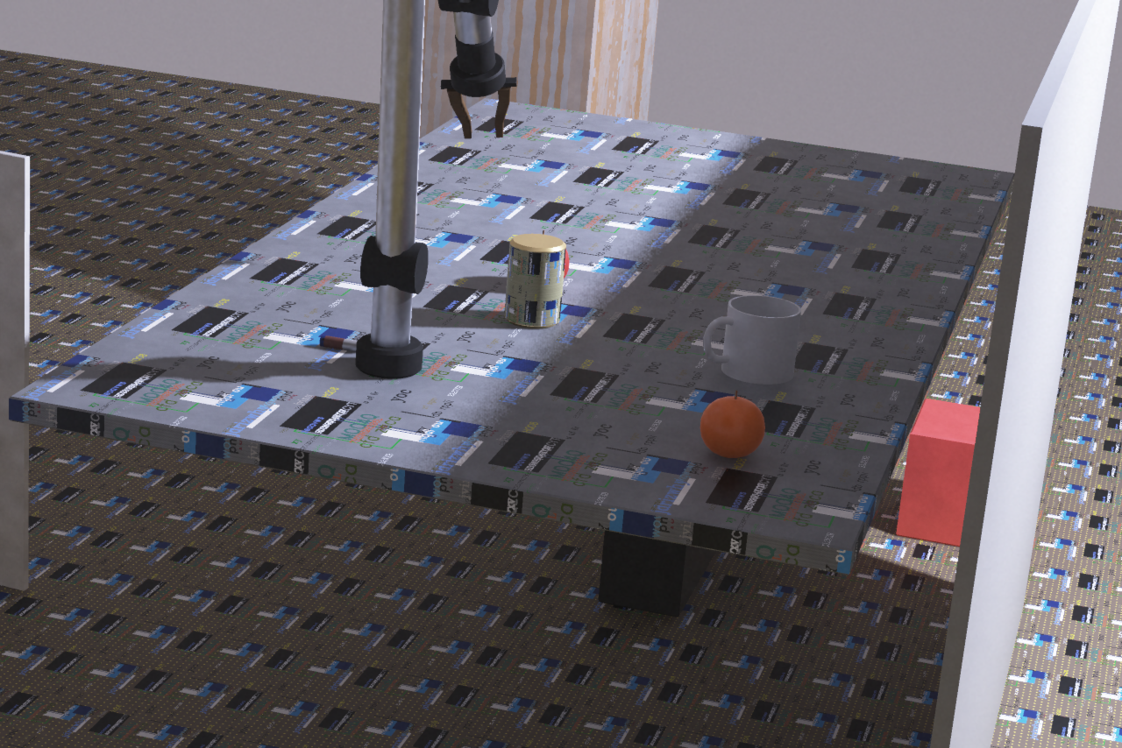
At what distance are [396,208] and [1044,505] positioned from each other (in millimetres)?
2416

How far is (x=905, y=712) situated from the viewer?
3888mm

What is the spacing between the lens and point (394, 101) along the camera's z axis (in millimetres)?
2715

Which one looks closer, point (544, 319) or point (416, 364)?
point (416, 364)

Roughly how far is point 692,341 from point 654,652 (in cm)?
110.1

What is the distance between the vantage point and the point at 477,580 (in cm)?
425.1

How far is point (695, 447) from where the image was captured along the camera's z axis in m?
2.693

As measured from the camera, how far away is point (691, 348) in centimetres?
303.2

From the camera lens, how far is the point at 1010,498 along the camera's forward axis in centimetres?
294.4

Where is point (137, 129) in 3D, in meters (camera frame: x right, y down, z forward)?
(-1.302, -0.753, 7.187)

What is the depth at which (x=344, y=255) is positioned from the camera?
330.0 centimetres

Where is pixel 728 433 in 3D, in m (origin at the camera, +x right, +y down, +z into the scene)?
(0.189, 0.068, 2.631)

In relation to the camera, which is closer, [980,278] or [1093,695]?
[1093,695]

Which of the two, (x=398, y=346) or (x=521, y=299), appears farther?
(x=521, y=299)

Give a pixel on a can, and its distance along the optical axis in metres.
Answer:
[535, 280], 3.030 metres

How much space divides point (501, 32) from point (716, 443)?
94.92 inches

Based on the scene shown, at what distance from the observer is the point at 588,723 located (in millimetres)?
3762

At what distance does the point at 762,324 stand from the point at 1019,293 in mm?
602

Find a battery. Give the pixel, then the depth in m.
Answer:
(337,343), 2.910 m
